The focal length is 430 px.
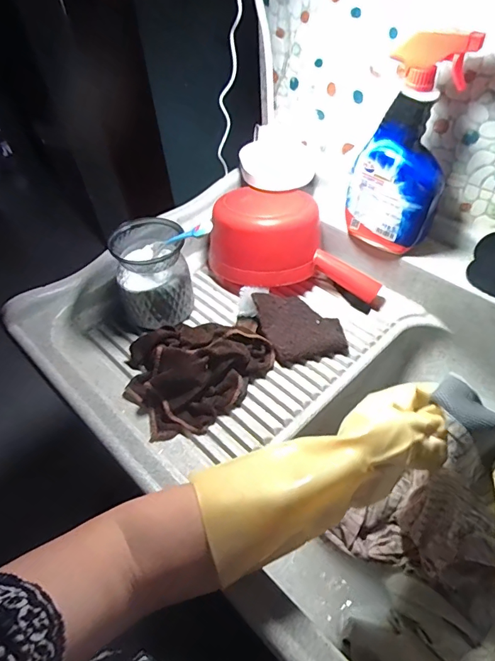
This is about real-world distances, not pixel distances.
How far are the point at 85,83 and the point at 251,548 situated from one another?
1.288m

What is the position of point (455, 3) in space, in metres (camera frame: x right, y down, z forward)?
(0.234, -0.368, 0.481)

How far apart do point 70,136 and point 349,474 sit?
4.629 ft

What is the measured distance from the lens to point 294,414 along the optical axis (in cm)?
52.5

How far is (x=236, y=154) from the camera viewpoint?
72.3 centimetres

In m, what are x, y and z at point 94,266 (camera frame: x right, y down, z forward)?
(-0.228, -0.095, 0.629)

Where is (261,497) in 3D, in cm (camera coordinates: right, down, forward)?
(1.1, 13.9, 35.5)

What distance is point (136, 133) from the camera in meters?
1.296

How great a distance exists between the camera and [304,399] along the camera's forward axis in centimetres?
54.1

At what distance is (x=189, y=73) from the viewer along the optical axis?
1.319 metres

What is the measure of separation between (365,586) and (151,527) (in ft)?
1.028

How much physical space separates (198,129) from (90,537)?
4.741 feet

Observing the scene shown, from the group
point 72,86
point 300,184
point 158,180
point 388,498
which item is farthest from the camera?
point 158,180

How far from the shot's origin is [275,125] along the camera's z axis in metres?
0.728

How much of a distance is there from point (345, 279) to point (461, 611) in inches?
17.04

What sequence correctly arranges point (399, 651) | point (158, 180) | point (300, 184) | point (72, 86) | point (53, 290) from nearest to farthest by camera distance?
point (399, 651), point (53, 290), point (300, 184), point (72, 86), point (158, 180)

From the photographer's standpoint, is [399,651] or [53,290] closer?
[399,651]

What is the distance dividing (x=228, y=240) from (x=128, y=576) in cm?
44.2

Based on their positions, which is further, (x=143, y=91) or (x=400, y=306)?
(x=143, y=91)

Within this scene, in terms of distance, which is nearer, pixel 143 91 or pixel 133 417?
pixel 133 417

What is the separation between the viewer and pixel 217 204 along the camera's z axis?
652 millimetres

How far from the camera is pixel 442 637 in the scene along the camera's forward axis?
1.500ft

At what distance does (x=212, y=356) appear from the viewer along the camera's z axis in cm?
51.3
